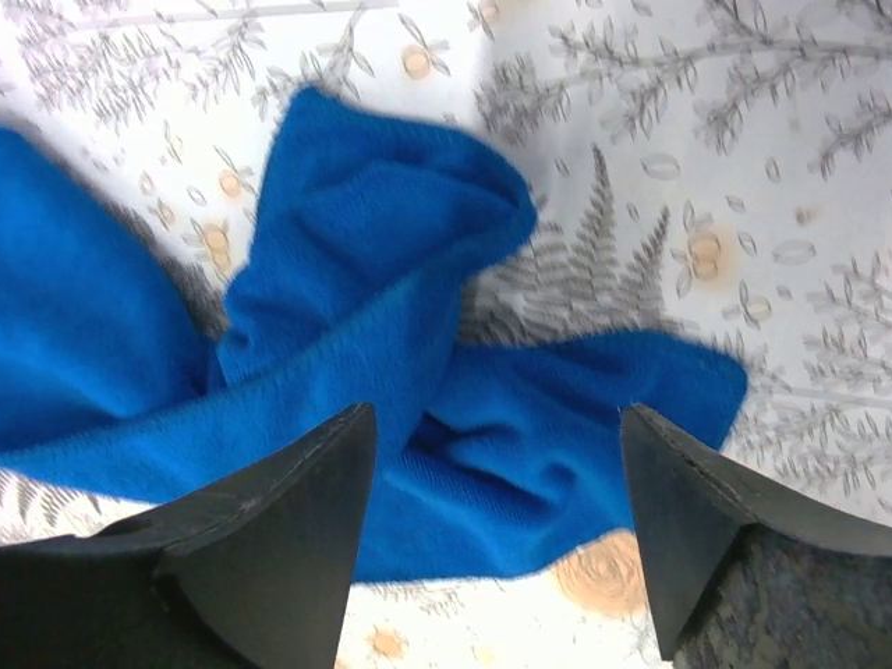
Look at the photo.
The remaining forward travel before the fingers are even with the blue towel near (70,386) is 5.7 cm.
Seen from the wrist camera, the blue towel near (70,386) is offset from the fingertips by 17.3 cm left.
